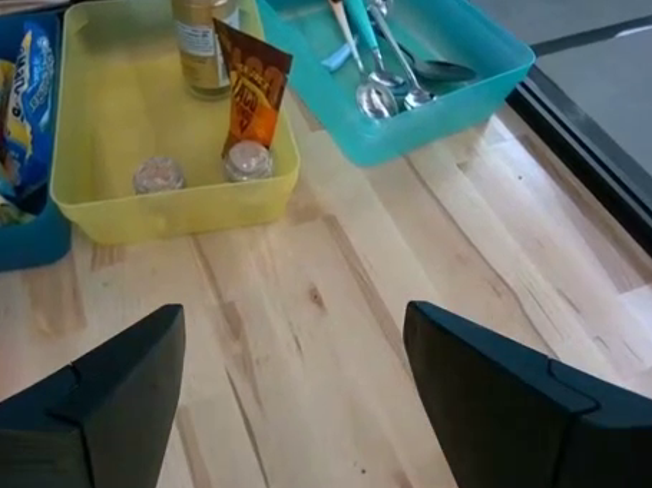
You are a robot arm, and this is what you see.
**If the yellow tray at (131,116) marks the destination, how far should the seasoning jar at (208,60) travel left/right, up/down and forward/back as the camera sees it?
a) right: 8 centimeters; down: 4 centimeters; forward: 3 centimeters b) left: 8 centimeters; up: 4 centimeters; forward: 3 centimeters c) left: 8 centimeters; down: 4 centimeters; forward: 3 centimeters d) right: 8 centimeters; up: 4 centimeters; forward: 3 centimeters**
c

**where is the seasoning jar at (208,60) relative to the orange packet at (258,65) in camera left/right, up/down, forward/back terms?
a) left: 5 centimeters; down: 4 centimeters; forward: 9 centimeters b) left: 5 centimeters; up: 4 centimeters; forward: 9 centimeters c) right: 5 centimeters; up: 4 centimeters; forward: 9 centimeters d) right: 5 centimeters; down: 4 centimeters; forward: 9 centimeters**
b

